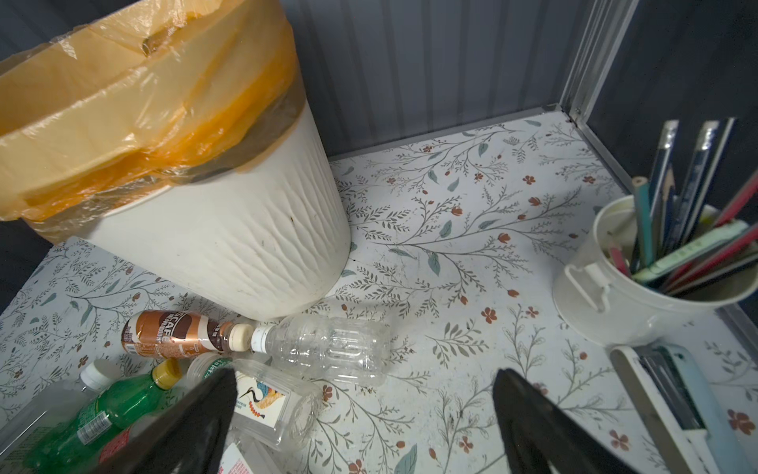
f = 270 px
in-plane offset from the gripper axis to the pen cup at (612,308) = right: 0.21 m / down: 0.06 m
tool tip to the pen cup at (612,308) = 0.24 m
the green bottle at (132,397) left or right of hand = left
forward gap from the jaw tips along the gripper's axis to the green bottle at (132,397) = 0.14 m
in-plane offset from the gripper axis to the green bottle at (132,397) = left: 0.27 m / down: 0.22 m
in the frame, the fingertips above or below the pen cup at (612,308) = below
